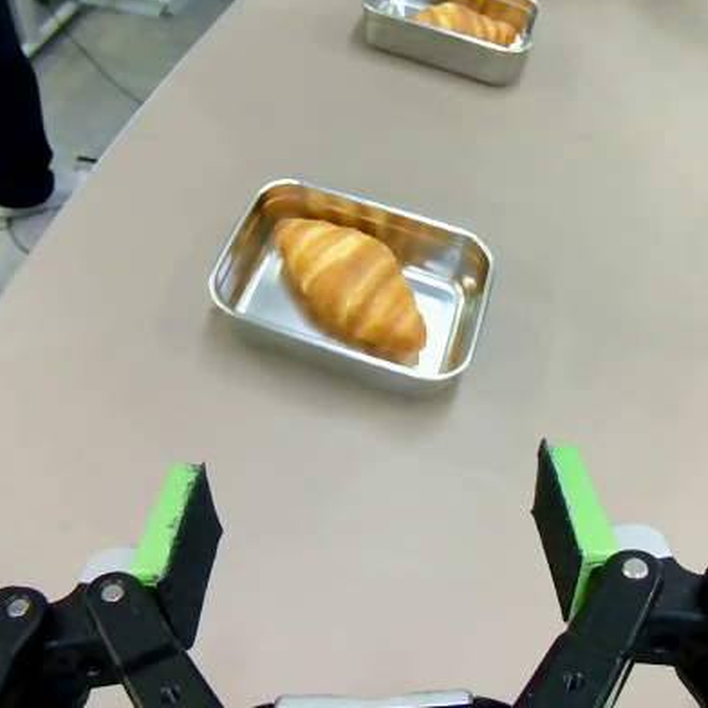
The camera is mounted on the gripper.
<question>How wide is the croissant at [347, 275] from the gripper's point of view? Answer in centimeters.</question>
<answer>7.1 centimeters.</answer>
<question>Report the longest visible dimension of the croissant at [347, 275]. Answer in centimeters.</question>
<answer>12.7 centimeters.</answer>
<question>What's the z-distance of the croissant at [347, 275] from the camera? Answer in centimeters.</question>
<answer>46.7 centimeters.</answer>
